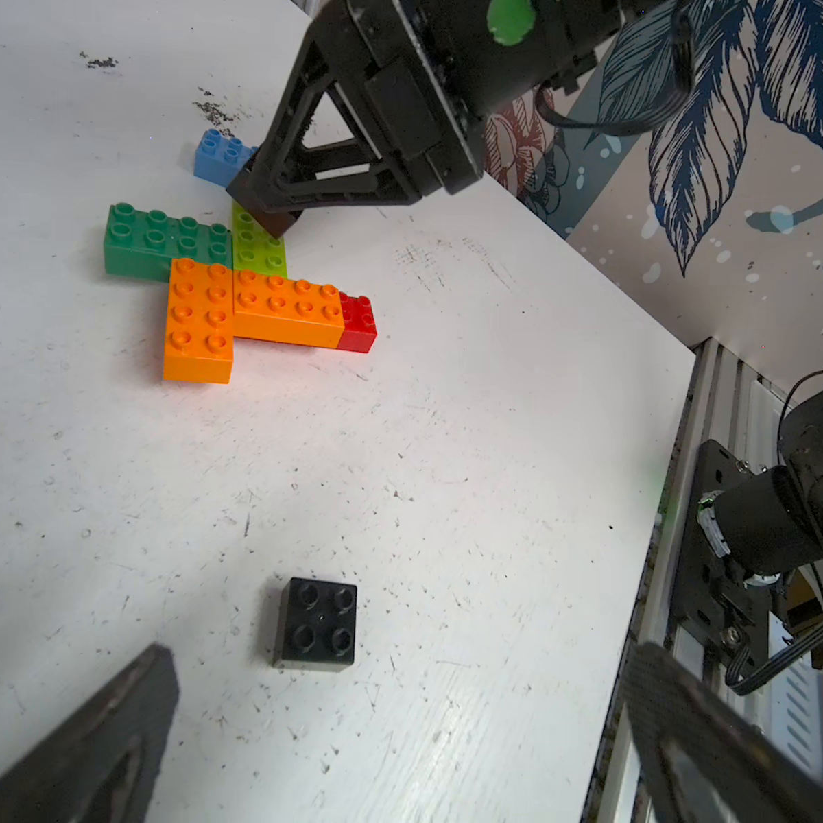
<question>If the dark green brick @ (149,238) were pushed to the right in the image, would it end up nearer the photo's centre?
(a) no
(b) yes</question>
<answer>(b)</answer>
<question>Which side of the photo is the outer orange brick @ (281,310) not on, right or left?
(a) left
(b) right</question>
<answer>(b)</answer>
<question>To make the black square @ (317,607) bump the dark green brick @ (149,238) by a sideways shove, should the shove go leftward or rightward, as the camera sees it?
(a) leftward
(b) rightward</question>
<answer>(a)</answer>
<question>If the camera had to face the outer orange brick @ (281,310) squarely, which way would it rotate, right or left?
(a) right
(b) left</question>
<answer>(b)</answer>
